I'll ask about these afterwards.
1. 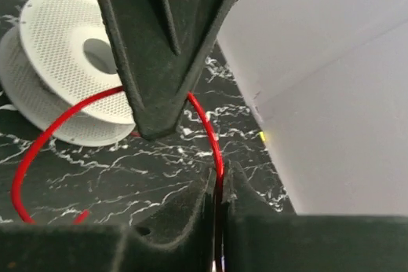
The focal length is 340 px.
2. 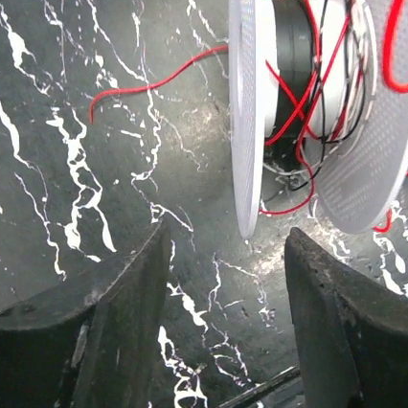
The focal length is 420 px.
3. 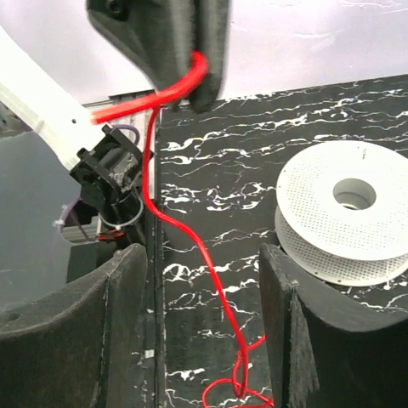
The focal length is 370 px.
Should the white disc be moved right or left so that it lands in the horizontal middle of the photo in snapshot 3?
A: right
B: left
B: left
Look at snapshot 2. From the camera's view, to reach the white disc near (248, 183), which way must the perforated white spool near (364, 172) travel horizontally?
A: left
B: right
A: left
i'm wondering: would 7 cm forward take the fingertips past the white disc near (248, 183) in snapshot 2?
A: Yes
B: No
A: Yes
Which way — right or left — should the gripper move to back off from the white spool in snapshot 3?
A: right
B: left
B: left
